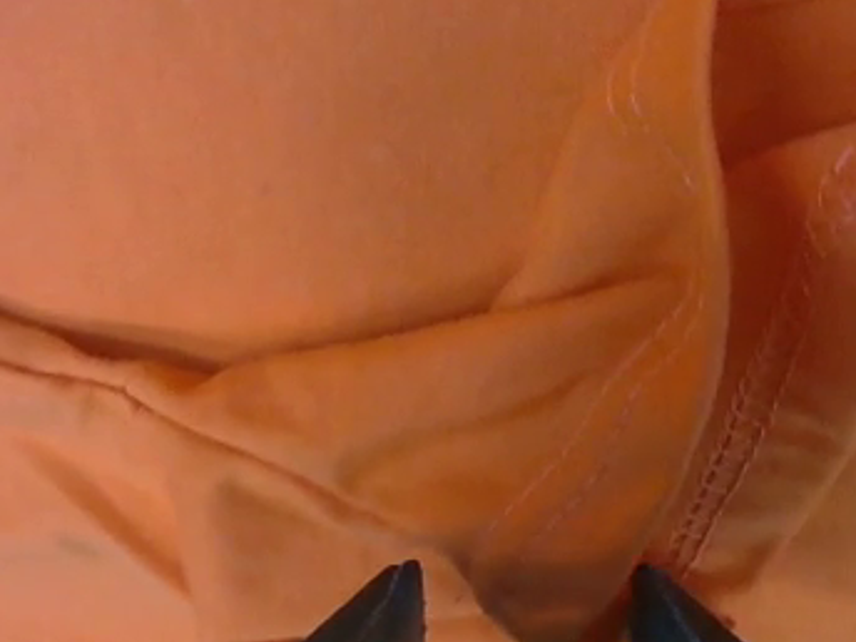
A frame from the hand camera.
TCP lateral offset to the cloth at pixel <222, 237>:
Left: 4 centimetres
